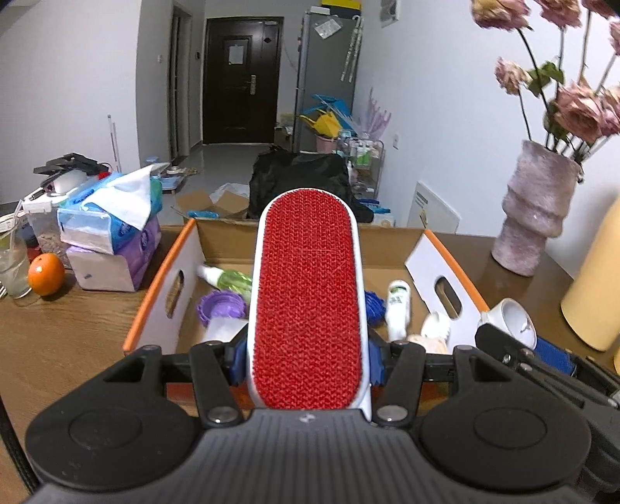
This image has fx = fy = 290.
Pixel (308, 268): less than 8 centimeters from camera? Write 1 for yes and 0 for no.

0

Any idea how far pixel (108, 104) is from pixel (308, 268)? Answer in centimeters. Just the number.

279.6

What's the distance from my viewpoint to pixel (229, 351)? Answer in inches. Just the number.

3.9

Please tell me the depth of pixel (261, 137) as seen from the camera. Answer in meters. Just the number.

4.283

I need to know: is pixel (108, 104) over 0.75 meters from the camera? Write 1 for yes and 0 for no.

1

